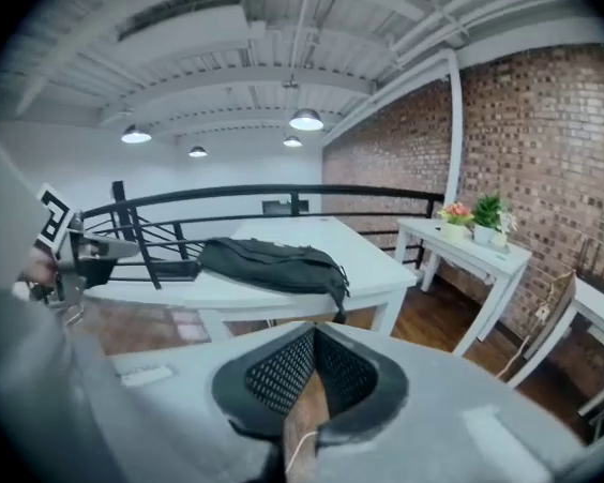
Which object has the greater depth, the spot at <340, 108> or the spot at <374, 155>?

the spot at <340, 108>

Give me the range from the camera to the spot at <316, 209>.

7.07 meters

Can you tell how far the spot at <238, 107> is from the camera?

3.43 meters

Is the spot at <202, 118> at less than 1.8 meters from the camera? Write 1 for yes and 0 for no.

0

The spot at <288, 100> is it farther from camera than the spot at <259, 123>? Write 1 for yes and 0 for no.

0

how far apart the spot at <288, 100> and the spot at <238, 107>

1.43 meters

